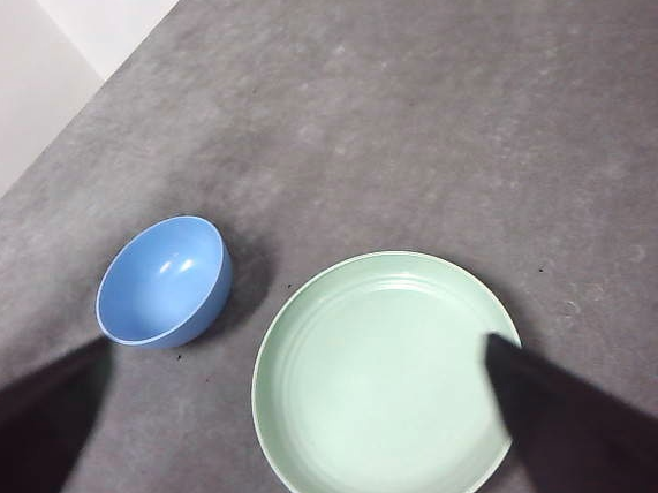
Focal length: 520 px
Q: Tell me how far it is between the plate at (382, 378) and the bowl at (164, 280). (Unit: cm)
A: ~25.2 cm
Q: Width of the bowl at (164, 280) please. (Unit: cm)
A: ~13.2 cm
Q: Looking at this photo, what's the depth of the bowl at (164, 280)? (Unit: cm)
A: ~53.1 cm
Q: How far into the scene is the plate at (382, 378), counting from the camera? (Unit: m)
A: ~0.388 m
